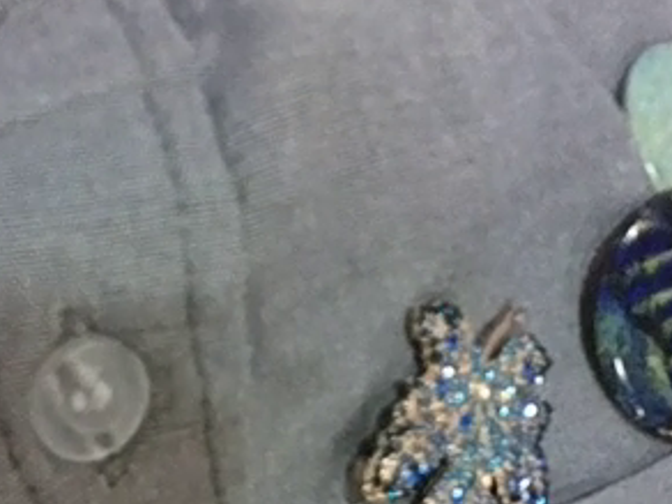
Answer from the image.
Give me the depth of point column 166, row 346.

I'd say 76 mm.

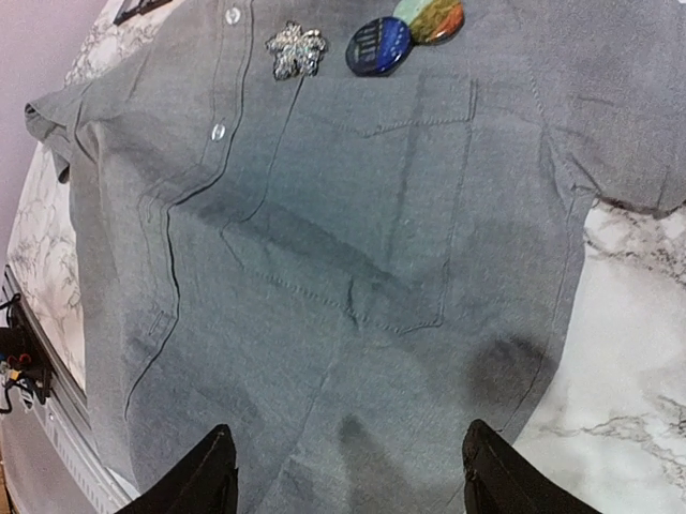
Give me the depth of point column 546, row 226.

I'd say 146 mm.

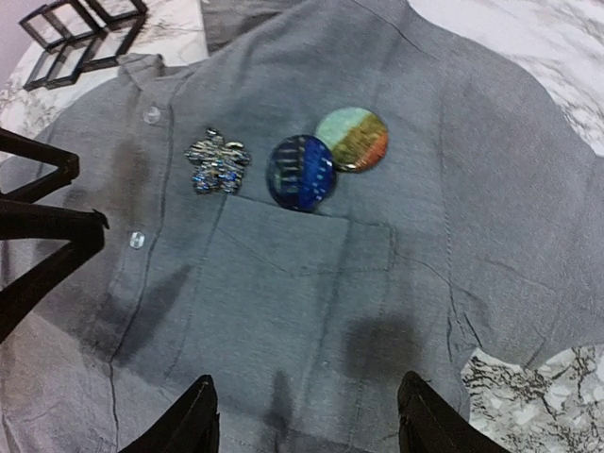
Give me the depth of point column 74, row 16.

I'd say 340 mm.

